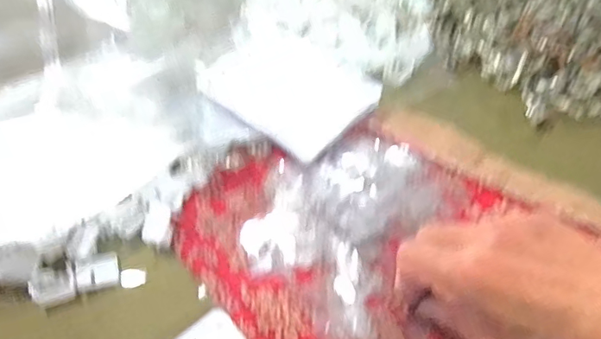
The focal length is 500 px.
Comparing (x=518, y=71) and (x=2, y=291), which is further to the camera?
(x=518, y=71)

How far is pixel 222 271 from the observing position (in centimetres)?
33.5

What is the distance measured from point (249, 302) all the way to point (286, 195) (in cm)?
8.2

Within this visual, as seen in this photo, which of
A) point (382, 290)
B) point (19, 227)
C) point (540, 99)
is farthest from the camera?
point (540, 99)

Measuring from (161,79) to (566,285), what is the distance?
1.190 feet

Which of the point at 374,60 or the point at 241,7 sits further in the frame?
the point at 241,7

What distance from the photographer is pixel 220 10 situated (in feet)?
1.723

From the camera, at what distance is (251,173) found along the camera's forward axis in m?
0.384

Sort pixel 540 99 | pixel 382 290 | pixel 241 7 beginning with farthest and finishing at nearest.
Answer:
pixel 241 7, pixel 540 99, pixel 382 290

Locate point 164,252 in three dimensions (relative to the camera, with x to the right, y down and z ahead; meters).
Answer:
(-0.096, 0.058, 0.355)

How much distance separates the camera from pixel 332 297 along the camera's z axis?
12.35 inches

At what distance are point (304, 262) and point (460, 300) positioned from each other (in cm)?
11.2

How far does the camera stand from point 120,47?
48.6cm

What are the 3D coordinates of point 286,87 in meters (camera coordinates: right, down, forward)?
(-0.012, -0.070, 0.432)

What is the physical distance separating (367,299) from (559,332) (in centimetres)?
11.7

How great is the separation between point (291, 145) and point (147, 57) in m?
0.192

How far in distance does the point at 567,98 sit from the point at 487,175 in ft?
0.395

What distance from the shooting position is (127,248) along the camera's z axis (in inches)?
14.08

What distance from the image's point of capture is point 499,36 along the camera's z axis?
1.436ft

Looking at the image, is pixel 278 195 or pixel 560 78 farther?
pixel 560 78

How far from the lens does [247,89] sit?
1.405ft

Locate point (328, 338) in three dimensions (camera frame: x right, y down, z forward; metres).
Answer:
(0.017, 0.100, 0.297)

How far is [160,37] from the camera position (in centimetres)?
50.2
